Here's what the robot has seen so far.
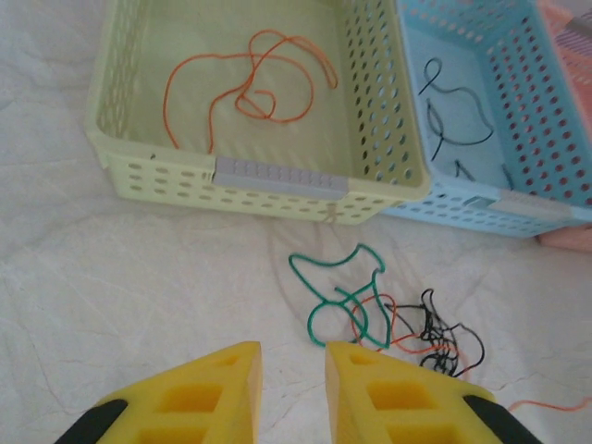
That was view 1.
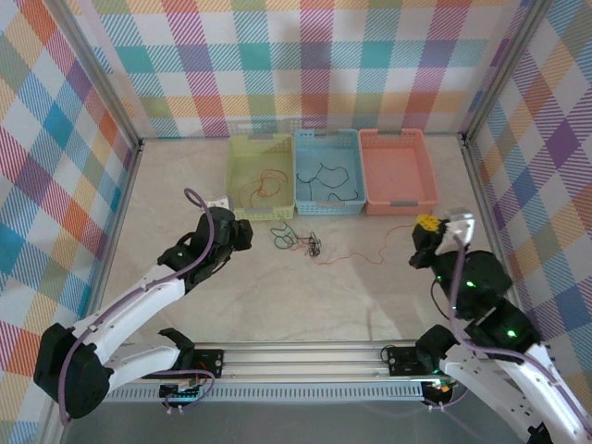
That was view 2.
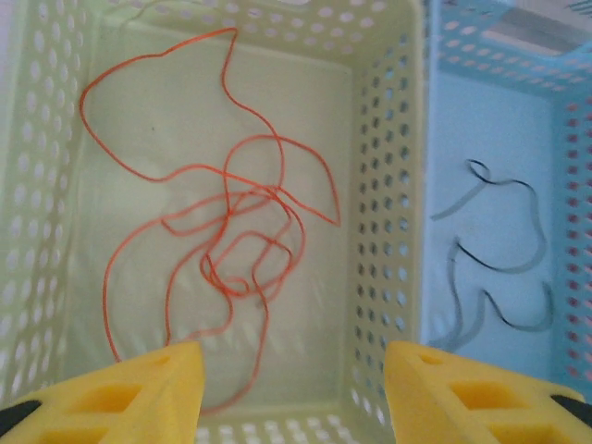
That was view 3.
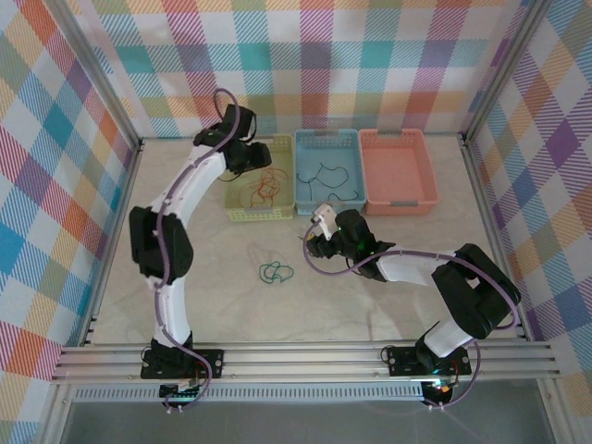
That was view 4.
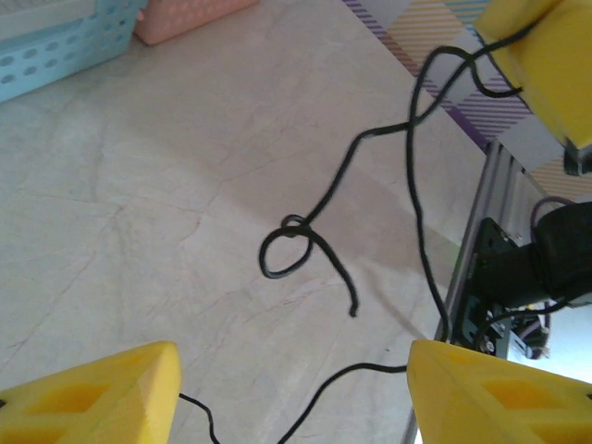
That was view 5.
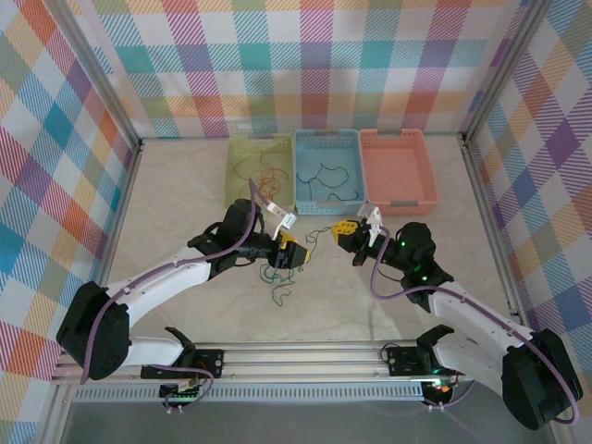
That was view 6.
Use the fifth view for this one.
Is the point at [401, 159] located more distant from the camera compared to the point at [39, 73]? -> Yes
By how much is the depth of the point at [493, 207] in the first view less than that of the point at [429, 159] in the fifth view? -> 21.2 cm
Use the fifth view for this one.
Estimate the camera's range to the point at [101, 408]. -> 6.1 cm
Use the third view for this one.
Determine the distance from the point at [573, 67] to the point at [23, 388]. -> 44.1 cm
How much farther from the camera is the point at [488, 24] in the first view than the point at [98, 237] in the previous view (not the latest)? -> 21.4 cm
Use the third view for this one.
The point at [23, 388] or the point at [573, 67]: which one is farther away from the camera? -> The point at [573, 67]
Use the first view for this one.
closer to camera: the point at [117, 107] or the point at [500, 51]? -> The point at [117, 107]
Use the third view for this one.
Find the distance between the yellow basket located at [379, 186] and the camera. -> 24.7 cm
